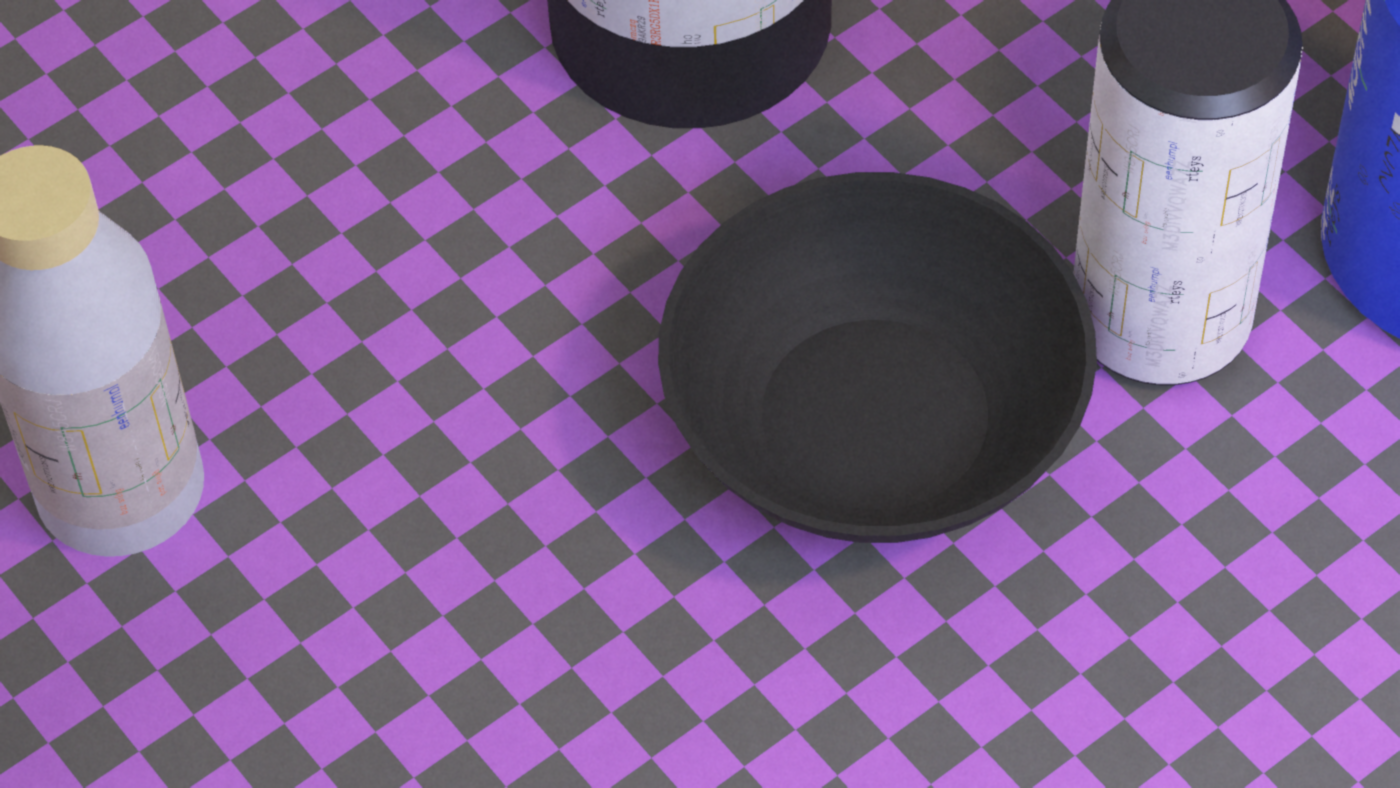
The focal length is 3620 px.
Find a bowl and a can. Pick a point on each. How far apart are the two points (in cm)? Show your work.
Bowl: at (877, 356), depth ≈ 105.0 cm
Can: at (1183, 179), depth ≈ 95.9 cm
Gap in the image plane ≈ 8.9 cm
Depth gap = 105.0 - 95.9 = 9.1 cm
Straight-line distance = √(gap in the image plane² + depth gap²) = √(8.9² + 9.1²) = 12.7 cm
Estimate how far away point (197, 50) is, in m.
1.124
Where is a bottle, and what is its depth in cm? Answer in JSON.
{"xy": [88, 365], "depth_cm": 94.6}
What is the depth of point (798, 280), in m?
1.053
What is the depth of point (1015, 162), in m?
1.092
